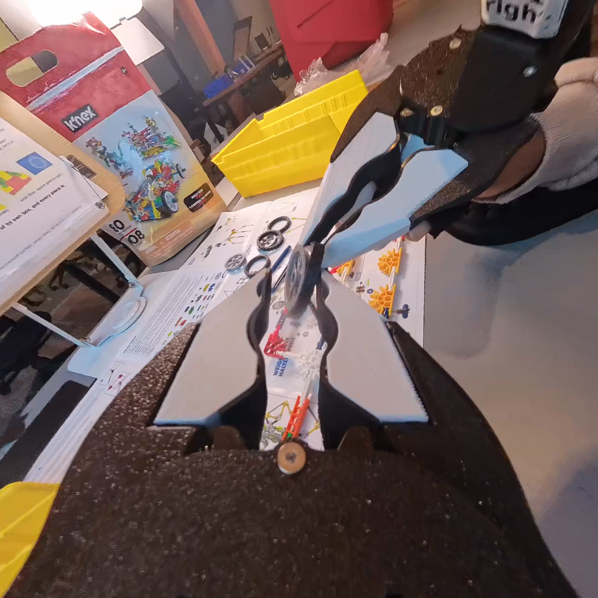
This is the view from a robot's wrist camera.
how much behind the instruction sheet at 200,291 is the spot at pixel 301,182
In millimeters, please. Number only. 102
In terms of distance from the camera, by what margin does the toy box at 129,145 exceed the spot at pixel 462,538 (millimeters)? Number only. 423
What distance separates the small wheel at 295,278 from the camera (millimeters)? Number only. 148
Compare the yellow bin at 291,145 with the spot at pixel 194,310: which one is closer to the camera? spot at pixel 194,310
what is distance of the spot at pixel 220,389 to the camera
In millimeters, please. Number only. 70
